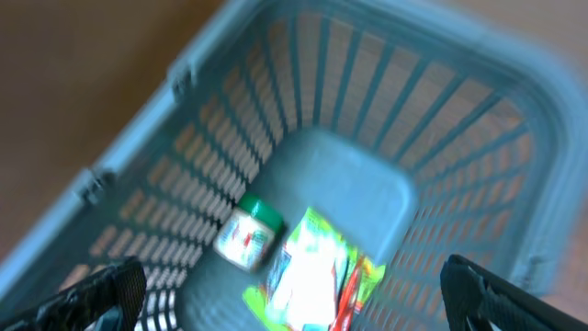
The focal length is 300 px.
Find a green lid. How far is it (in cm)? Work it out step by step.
Pixel: (252, 205)
Edge pixels: (241, 197), (281, 225)
Apparent span = √((281 − 241)² + (225 − 197)²) = 49 px
True span ≈ 7.5 cm
Distance from the camera = focal length × true span / apparent span = 300 × 7.5 / 49 = 45.9 cm
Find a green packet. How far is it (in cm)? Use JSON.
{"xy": [307, 240], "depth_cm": 45.2}
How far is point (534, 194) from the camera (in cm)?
21.0
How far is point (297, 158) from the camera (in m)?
0.497
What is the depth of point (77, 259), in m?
0.265
